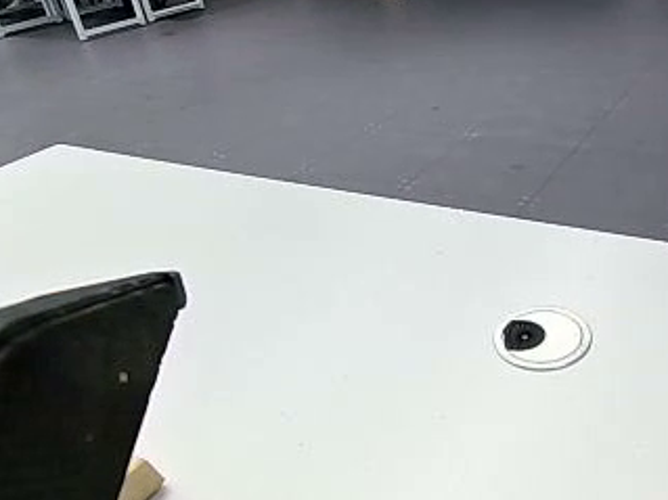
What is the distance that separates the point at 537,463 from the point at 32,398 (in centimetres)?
26.8

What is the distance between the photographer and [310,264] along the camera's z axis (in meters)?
0.497

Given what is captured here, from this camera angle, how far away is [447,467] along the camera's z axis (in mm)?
304

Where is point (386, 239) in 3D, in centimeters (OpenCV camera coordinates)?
(4.2, -0.8, 50.8)

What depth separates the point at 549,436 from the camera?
303mm

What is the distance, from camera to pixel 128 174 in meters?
0.752

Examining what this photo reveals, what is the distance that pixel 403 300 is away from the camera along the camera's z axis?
431mm

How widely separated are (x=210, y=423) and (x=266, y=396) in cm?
3.3

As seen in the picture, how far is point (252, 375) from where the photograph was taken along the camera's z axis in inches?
15.74

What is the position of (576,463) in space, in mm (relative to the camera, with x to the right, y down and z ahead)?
(114, 101, 285)

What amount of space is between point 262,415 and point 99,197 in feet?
1.385

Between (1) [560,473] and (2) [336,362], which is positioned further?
(2) [336,362]

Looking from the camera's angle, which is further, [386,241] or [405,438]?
[386,241]

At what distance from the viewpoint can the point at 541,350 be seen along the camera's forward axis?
1.167ft

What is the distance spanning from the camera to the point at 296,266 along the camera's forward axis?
1.636 feet

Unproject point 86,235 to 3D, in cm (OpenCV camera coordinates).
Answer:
(-21.9, -1.3, 63.0)

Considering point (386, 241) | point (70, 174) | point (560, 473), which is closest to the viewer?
point (560, 473)

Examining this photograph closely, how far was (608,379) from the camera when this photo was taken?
1.063 feet

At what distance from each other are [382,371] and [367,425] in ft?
0.135

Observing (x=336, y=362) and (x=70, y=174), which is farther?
(x=70, y=174)

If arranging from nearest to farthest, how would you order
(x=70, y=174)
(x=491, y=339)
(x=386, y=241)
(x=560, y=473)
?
(x=560, y=473) → (x=491, y=339) → (x=386, y=241) → (x=70, y=174)
